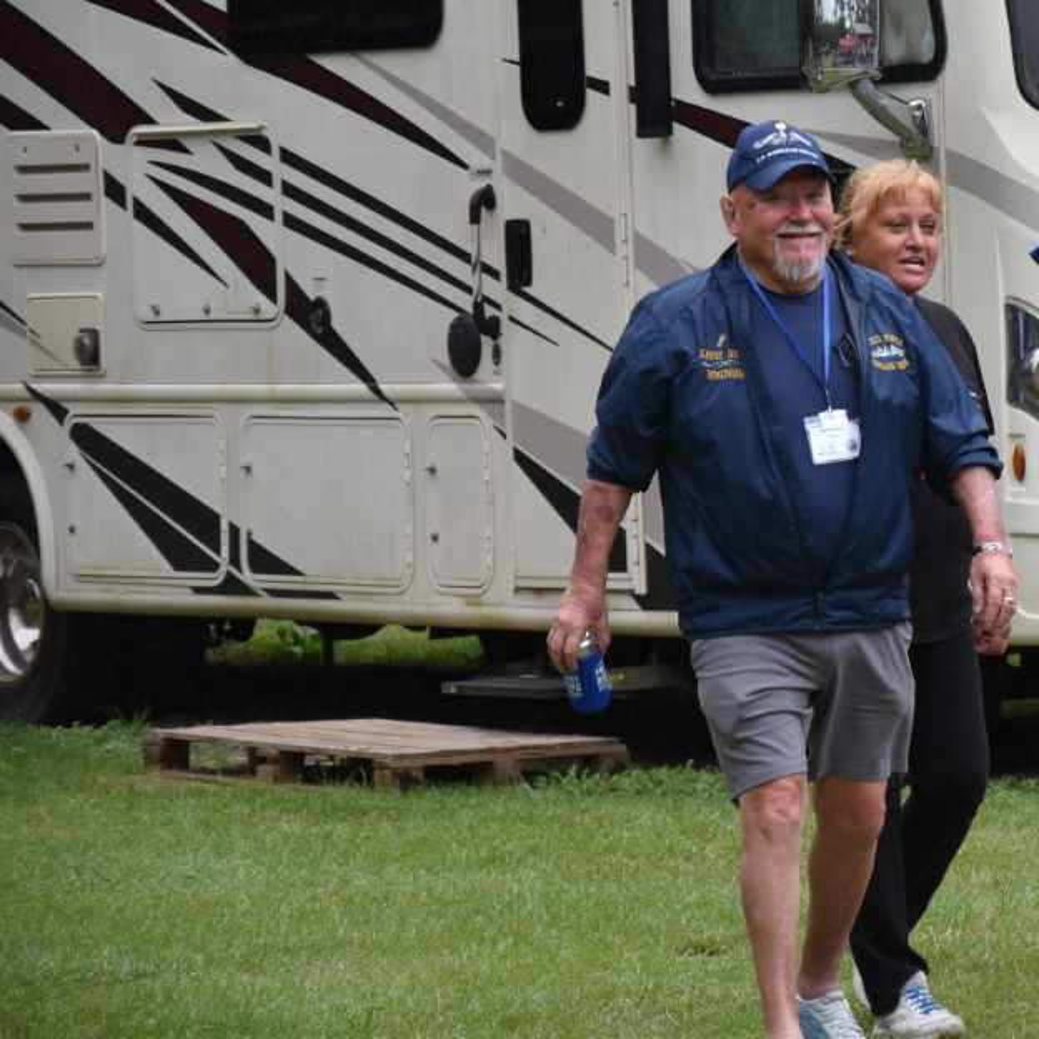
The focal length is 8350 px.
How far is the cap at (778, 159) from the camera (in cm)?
1505.0
